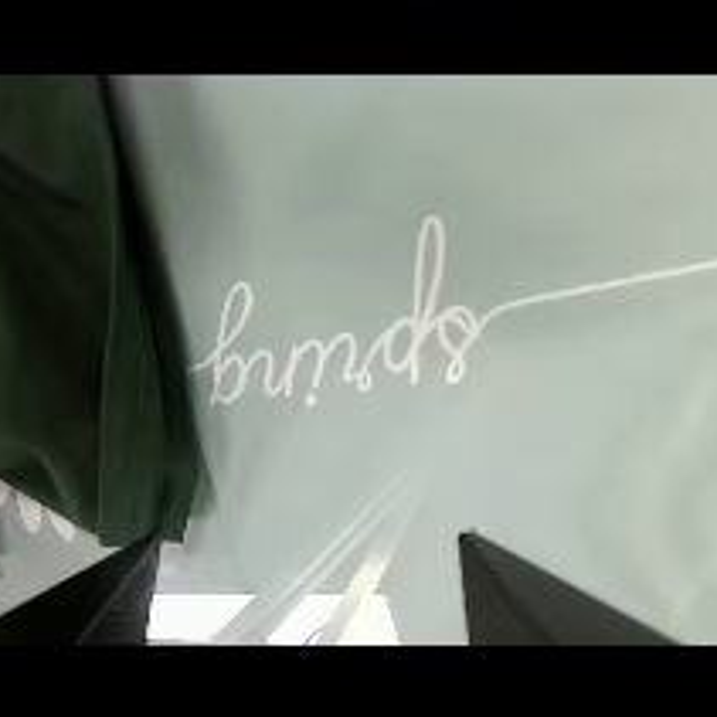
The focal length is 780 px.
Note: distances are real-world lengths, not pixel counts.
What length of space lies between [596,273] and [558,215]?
0.057 feet

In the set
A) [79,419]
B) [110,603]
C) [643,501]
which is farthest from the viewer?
[79,419]

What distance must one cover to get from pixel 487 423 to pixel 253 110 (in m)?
0.114

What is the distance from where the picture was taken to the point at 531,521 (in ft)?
0.766

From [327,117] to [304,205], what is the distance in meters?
0.026

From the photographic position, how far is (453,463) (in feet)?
0.783

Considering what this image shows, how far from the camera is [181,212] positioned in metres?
0.253

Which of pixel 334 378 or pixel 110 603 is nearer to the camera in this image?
pixel 110 603

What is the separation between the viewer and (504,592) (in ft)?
0.536

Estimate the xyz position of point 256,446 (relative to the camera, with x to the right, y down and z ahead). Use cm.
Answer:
(-3.6, 3.1, 26.9)

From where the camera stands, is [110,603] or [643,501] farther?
[643,501]

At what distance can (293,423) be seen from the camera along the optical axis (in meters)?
0.259

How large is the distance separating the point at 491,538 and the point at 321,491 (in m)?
0.059

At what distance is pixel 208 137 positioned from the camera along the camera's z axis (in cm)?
24.0

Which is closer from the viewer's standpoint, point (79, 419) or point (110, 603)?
point (110, 603)

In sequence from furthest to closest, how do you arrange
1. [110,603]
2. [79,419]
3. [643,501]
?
[79,419], [643,501], [110,603]

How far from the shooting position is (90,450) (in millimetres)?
301

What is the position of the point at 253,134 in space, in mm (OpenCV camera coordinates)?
(-31, -66, 233)

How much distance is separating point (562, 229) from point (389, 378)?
6.7cm

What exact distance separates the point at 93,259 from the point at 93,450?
0.077m

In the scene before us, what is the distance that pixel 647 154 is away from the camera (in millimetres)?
191

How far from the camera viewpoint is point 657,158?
0.626 ft

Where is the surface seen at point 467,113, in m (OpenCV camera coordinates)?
(0.027, -0.062, 0.205)
